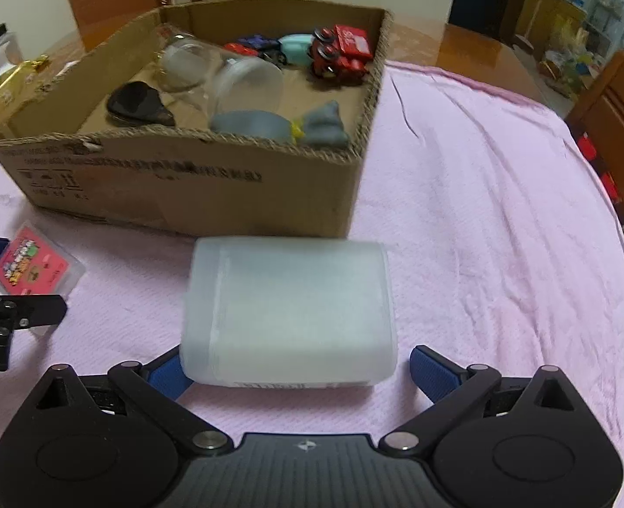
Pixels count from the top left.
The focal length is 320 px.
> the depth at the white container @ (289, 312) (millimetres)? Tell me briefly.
Around 113 mm.
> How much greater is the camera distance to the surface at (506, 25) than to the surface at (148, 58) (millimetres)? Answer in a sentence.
The surface at (506, 25) sits 2110 mm further back.
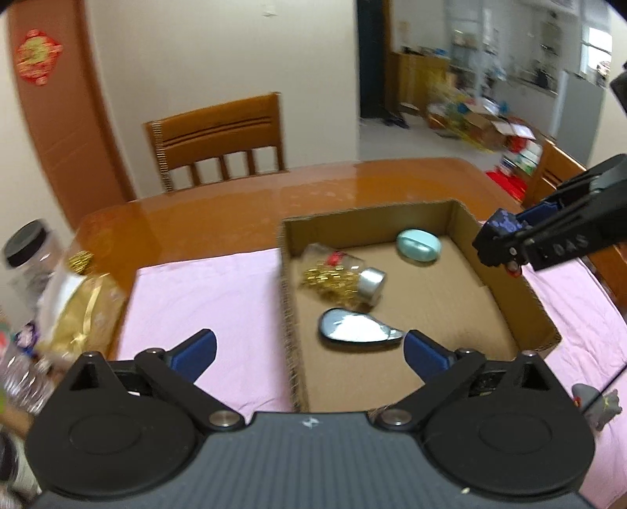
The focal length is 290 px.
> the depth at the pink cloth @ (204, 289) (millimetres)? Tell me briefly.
Around 371 mm.
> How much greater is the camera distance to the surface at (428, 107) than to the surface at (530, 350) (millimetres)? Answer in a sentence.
The surface at (428, 107) sits 2983 mm further back.
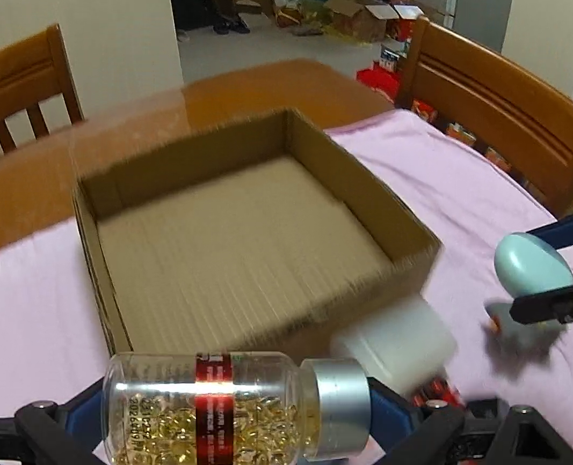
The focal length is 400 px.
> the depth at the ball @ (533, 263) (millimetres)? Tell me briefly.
Around 201 mm.
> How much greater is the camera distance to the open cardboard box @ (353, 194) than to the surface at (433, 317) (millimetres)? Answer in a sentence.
The open cardboard box @ (353, 194) sits 97 mm further back.
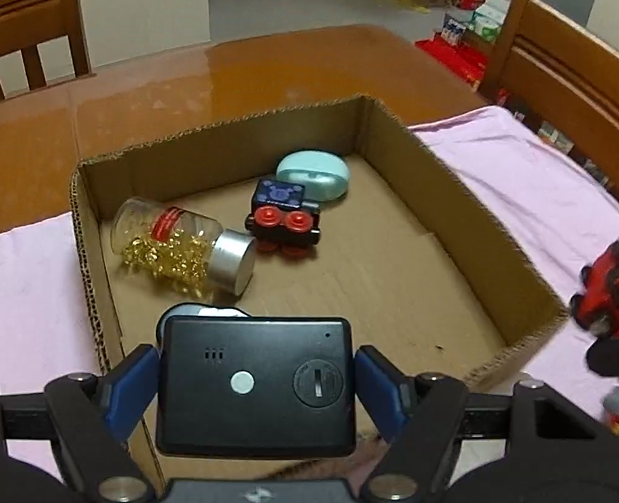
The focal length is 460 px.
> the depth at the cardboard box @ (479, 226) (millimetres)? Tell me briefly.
Around 300 mm.
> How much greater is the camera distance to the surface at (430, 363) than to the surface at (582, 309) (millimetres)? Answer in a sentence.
The surface at (430, 363) sits 114 mm further back.
